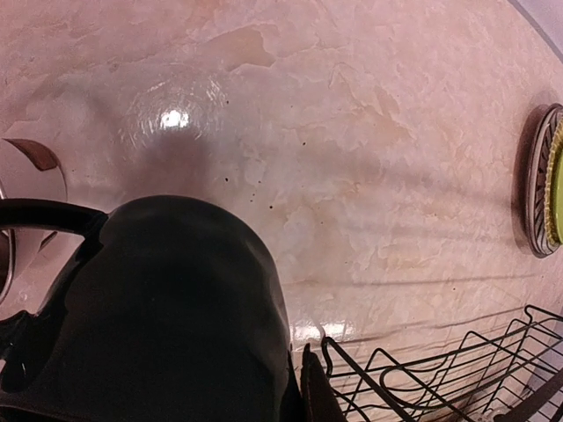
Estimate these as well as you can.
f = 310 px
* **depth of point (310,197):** 0.209 m
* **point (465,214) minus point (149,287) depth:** 0.204 m
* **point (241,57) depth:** 0.174 m
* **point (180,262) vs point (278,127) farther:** point (278,127)
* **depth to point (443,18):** 0.217 m
